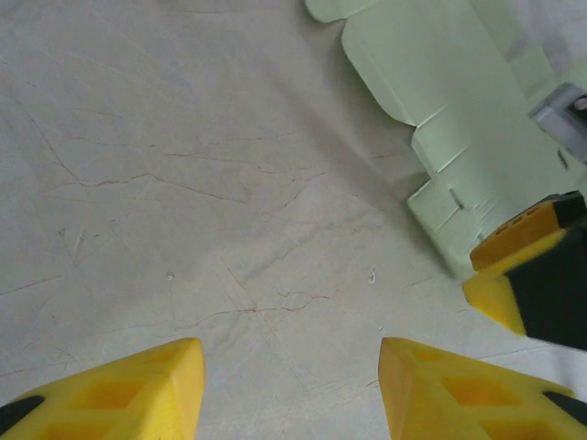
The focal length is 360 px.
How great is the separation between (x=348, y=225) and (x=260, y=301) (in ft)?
0.270

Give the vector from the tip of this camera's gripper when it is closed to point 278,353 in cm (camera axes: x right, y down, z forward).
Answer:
(-0.7, 4.7, 13.1)

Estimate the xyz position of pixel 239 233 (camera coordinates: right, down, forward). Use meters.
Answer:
(-0.030, 0.008, 0.226)

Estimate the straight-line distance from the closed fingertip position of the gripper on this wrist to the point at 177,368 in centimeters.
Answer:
3.1

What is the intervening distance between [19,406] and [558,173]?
1.425 feet

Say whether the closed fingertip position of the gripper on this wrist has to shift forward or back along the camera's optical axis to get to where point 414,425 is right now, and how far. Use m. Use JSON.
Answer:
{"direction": "back", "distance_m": 0.023}

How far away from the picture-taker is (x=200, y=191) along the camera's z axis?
22.0cm

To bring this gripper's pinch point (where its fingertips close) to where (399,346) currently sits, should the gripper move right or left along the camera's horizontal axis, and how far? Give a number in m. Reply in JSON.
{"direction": "right", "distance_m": 0.024}

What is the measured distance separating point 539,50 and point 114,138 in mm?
416

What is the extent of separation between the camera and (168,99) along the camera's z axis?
8.70 inches

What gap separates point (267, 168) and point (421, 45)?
186 millimetres

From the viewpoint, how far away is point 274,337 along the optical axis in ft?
0.737

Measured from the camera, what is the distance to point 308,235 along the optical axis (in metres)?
0.243

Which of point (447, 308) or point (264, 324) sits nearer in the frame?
point (264, 324)

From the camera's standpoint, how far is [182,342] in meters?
0.086

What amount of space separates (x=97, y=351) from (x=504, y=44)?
0.428 meters

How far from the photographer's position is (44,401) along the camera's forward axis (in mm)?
61

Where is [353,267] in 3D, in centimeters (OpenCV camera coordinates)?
(4.6, 3.2, 25.2)

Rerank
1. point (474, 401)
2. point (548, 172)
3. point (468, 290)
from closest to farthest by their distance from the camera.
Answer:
point (474, 401), point (468, 290), point (548, 172)

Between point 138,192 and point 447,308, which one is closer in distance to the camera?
point 138,192

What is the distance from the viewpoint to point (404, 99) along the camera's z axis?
291 millimetres

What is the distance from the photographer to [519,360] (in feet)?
0.978

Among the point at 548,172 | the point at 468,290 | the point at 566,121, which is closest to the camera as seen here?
the point at 566,121

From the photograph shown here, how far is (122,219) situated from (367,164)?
171 mm

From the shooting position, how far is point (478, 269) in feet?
0.850

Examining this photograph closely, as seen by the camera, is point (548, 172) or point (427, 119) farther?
point (548, 172)

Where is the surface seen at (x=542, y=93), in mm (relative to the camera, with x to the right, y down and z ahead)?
(258, -130, 361)
